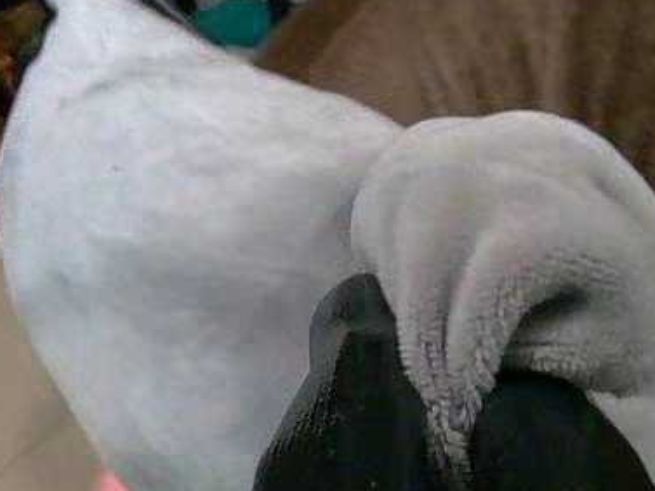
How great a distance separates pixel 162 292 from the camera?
0.455ft

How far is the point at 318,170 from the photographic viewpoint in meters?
0.126

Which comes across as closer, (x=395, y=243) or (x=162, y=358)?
(x=395, y=243)

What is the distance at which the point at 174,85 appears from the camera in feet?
0.533

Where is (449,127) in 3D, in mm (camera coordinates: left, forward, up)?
(-16, 88, 15)

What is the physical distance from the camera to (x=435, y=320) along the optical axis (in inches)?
2.72

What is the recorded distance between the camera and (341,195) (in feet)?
0.398

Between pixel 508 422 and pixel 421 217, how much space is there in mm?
25

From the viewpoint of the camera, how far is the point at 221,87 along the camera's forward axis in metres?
0.159

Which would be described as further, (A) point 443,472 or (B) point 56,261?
(B) point 56,261

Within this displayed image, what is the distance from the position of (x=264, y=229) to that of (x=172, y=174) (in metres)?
0.028

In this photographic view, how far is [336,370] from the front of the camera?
0.067 metres

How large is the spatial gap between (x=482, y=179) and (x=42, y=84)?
0.166 metres

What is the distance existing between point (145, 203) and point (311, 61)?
45.5cm

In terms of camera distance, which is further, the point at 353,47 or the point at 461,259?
the point at 353,47

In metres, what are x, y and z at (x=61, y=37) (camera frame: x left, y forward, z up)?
(0.082, 0.222, 0.064)

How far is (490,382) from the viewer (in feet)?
0.218

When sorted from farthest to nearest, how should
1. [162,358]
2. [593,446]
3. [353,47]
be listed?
[353,47], [162,358], [593,446]

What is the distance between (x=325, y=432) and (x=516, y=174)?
3.5 centimetres

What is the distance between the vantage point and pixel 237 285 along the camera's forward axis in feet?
0.420

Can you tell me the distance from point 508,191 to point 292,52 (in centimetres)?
53.7

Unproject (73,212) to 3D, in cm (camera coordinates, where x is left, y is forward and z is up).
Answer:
(5.6, 16.1, 0.7)

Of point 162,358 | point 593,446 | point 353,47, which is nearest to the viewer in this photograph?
point 593,446
